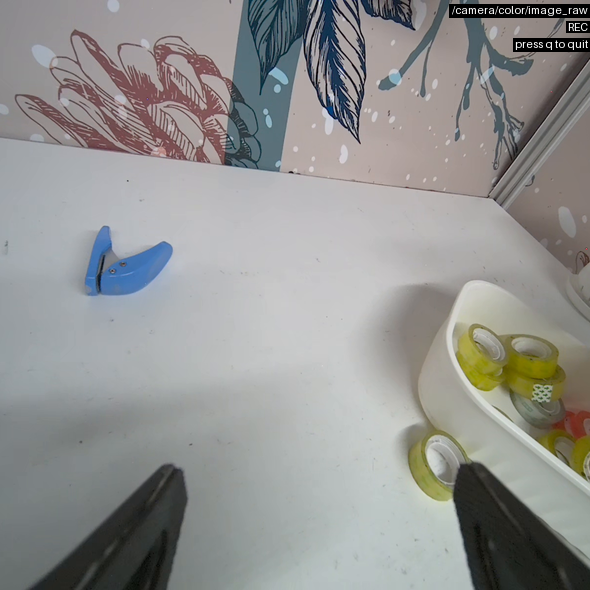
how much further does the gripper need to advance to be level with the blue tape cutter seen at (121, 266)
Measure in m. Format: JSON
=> {"value_m": 0.165}
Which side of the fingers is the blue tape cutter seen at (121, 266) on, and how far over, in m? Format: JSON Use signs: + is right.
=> {"right_m": -0.149}
